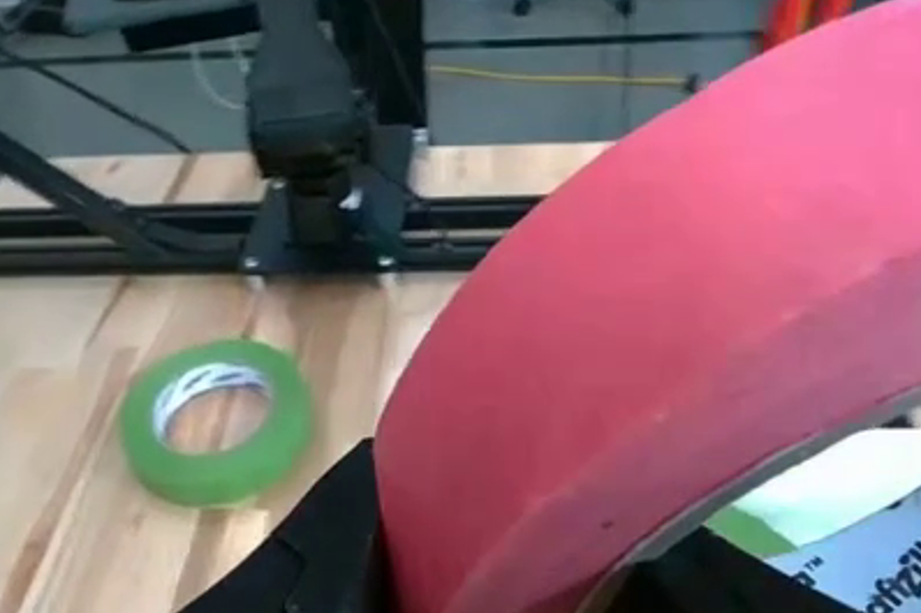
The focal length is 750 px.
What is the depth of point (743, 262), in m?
0.05
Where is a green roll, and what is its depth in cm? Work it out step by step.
Position in the image: (200, 479)
Endpoints: (127, 450), (309, 398)
Size in the image = √((309 - 127)² + (450 - 398)²) = 189 px
Actual size ≈ 12.0 cm
Distance from the camera = focal length · actual size / size in the image = 750 · 12.0 / 189 = 47.6 cm
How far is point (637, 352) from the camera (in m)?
0.06
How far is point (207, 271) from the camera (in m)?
0.63
